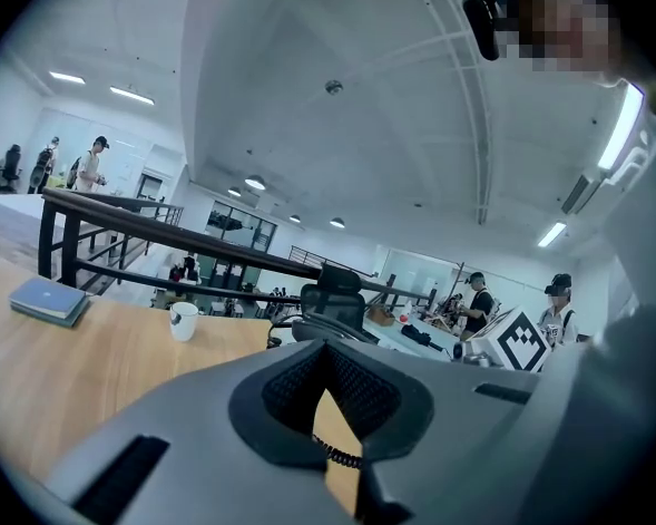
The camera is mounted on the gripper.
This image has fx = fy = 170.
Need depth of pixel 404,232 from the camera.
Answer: About 518.2cm
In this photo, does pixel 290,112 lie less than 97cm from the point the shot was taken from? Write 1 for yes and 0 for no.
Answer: 0
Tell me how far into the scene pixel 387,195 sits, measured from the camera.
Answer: About 460.4cm
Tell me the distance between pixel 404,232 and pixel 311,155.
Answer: About 364.2cm
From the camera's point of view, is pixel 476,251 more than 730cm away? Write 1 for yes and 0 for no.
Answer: 0
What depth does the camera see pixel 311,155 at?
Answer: About 361.4cm
